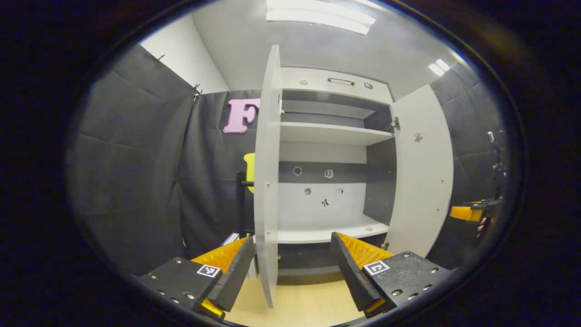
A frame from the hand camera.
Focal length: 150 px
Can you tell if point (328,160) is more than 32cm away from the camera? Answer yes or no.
yes
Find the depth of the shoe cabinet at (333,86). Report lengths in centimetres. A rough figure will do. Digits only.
49
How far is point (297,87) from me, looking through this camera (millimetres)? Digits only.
485
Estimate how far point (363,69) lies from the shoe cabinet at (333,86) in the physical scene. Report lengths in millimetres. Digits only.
2076
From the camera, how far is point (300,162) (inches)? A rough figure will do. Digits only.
30
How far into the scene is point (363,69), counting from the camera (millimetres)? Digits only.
1627
